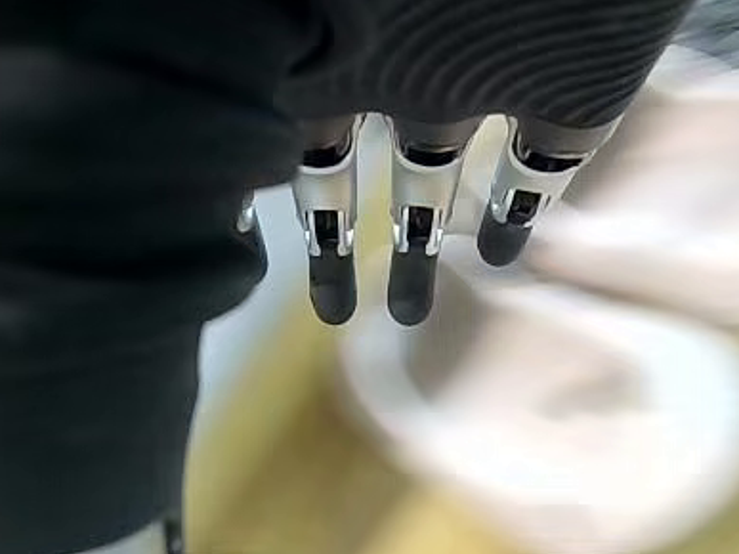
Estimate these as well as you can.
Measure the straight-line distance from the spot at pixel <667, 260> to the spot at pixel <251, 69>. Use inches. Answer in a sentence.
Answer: The spot at pixel <251, 69> lies at a distance from the spot at pixel <667, 260> of about 9.0 in.
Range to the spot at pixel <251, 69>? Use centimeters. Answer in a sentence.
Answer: The spot at pixel <251, 69> appears at a camera distance of 5.0 cm.
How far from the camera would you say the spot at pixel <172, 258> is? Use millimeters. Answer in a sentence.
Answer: In this image, the depth of the spot at pixel <172, 258> is roughly 52 mm.
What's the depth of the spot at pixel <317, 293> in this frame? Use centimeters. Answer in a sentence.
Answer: Seen from the camera, the spot at pixel <317, 293> lies at a depth of 16.3 cm.
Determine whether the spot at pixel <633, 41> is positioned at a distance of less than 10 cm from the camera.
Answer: yep
